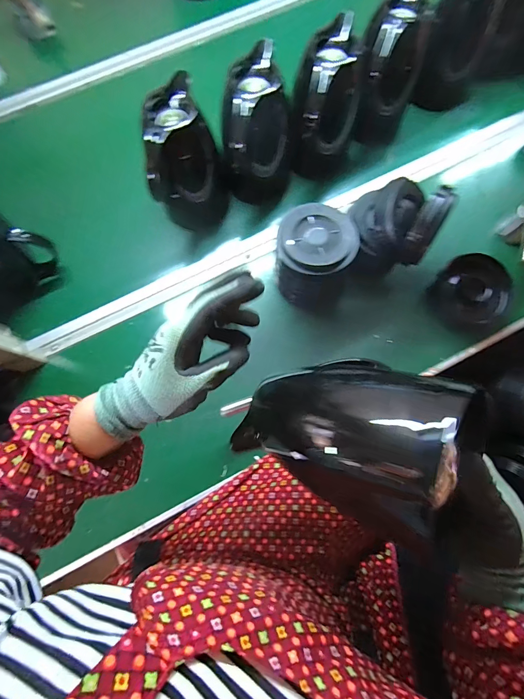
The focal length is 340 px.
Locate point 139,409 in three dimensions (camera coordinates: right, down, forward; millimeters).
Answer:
(-105, 52, 291)

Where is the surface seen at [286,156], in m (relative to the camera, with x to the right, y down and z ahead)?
(0.044, -0.353, 0.619)

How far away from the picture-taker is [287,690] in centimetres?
21.6

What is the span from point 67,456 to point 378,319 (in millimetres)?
514

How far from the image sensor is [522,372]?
0.608 m

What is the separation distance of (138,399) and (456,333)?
52.8cm

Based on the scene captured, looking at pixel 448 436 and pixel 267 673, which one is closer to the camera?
pixel 267 673

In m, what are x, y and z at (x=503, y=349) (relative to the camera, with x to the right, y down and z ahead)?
(0.457, 0.000, 0.641)

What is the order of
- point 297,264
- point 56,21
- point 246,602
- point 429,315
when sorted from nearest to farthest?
point 246,602
point 297,264
point 429,315
point 56,21

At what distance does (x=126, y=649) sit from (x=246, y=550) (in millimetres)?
242

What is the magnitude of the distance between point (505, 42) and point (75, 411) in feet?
3.152

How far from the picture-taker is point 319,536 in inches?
16.44

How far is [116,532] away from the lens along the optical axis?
54.8cm

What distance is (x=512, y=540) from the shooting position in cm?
27.5

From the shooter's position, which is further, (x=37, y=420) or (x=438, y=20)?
(x=438, y=20)

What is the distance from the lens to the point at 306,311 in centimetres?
61.3

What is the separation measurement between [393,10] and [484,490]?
69.7 cm

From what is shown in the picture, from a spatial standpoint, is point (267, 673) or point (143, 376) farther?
point (143, 376)

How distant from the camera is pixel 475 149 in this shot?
702 mm

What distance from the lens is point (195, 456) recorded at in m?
0.596

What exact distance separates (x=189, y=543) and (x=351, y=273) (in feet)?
1.629

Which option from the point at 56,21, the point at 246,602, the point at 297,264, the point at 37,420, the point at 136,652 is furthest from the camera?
the point at 56,21

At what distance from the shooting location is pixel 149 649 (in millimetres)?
200
